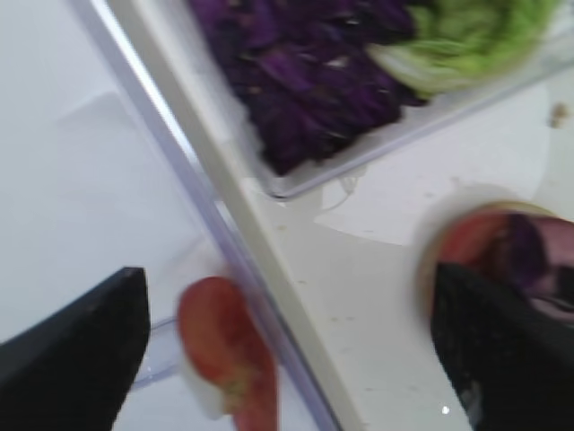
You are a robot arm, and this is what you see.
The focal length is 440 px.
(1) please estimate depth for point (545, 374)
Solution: ~72 millimeters
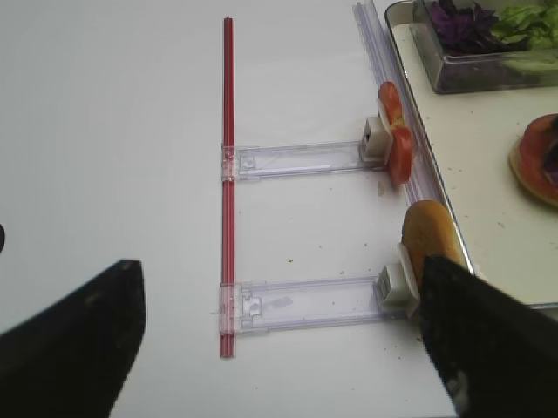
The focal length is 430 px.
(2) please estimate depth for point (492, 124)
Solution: ~423 millimeters
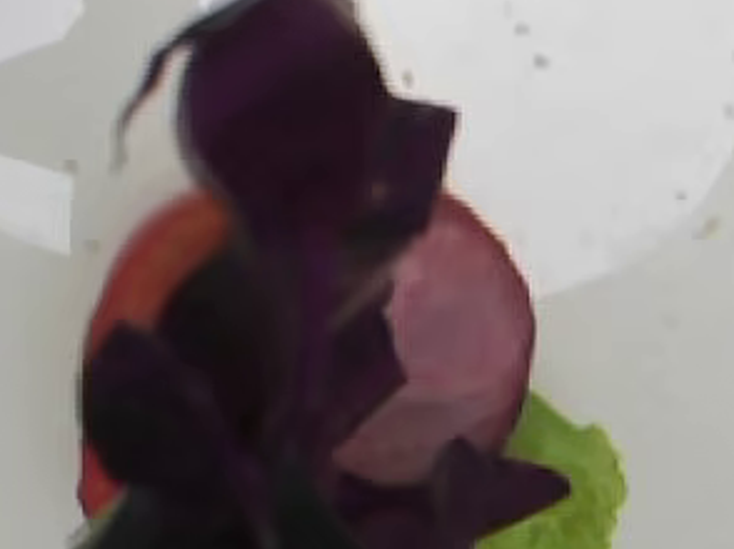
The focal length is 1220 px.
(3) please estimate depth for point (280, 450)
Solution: ~112 millimeters
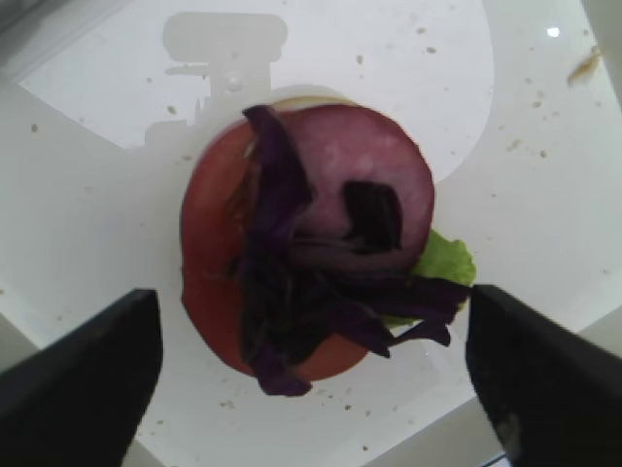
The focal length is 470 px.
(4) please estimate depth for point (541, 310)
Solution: ~208 millimeters
